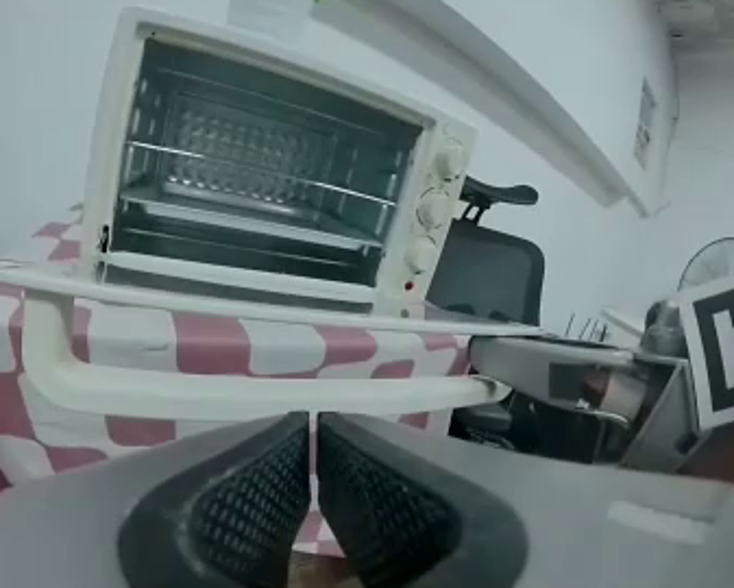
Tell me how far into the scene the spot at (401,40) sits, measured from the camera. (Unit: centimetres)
Approximately 82.8 centimeters.
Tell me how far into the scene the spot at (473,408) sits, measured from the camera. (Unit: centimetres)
Approximately 44.1 centimeters.
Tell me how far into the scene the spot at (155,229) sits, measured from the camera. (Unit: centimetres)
Approximately 28.8 centimeters.
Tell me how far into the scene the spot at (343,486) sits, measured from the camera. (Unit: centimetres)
Approximately 9.8 centimeters.
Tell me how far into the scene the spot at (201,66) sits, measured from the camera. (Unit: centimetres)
Approximately 25.3 centimeters.
